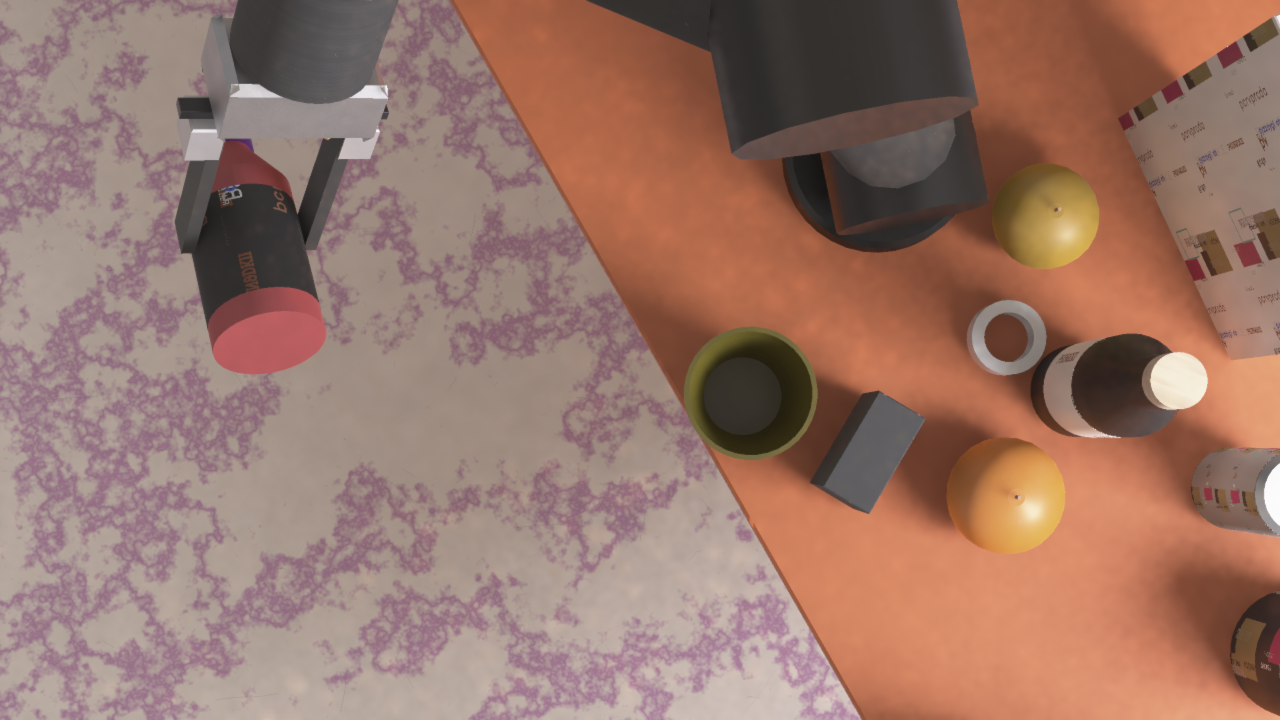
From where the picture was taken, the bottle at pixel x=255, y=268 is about 97 centimetres away.
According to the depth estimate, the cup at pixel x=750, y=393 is 122 centimetres from the camera.
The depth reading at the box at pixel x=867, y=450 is 113 centimetres.
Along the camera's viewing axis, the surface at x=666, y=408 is 213 centimetres out.
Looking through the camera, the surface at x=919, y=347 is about 122 centimetres away.
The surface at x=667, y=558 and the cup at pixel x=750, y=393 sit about 93 centimetres from each other.
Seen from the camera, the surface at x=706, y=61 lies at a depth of 123 centimetres.
